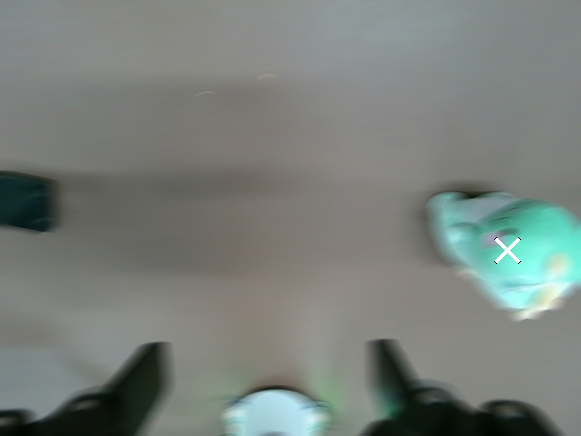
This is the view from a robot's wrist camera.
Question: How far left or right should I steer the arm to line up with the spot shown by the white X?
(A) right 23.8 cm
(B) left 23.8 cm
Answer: (A) right 23.8 cm

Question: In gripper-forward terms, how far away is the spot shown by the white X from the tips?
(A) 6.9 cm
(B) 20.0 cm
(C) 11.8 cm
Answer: (B) 20.0 cm

